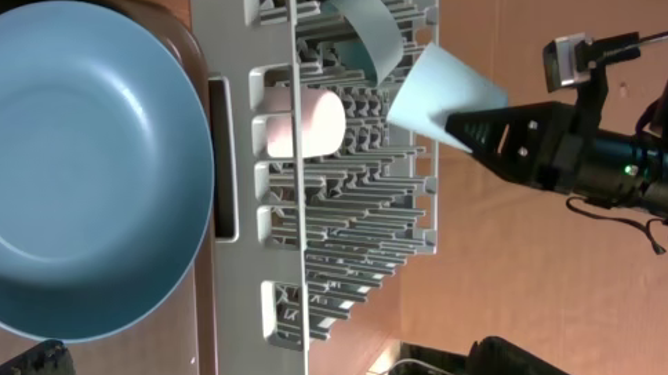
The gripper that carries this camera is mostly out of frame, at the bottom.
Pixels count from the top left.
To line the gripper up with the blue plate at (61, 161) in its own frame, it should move 13.9 cm to the left and 3.5 cm down.
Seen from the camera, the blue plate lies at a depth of 30.0 cm.
